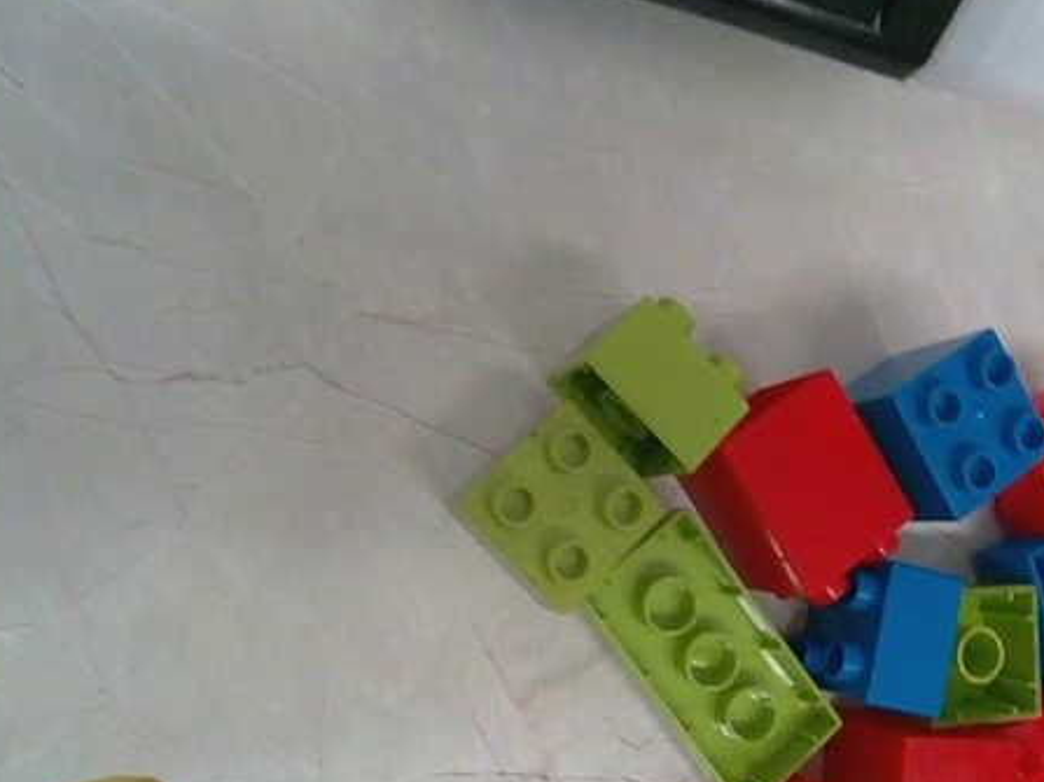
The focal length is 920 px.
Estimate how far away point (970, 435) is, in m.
0.20
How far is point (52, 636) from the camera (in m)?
0.17
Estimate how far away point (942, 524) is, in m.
0.24
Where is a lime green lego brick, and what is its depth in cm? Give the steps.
Position in the image: (559, 507)
Endpoints: (511, 453), (617, 564)
Apparent span = √((617 - 511)² + (564 - 453)²) = 153 px
True span ≈ 3.2 cm
Distance from the camera = focal length × true span / apparent span = 920 × 3.2 / 153 = 19.2 cm
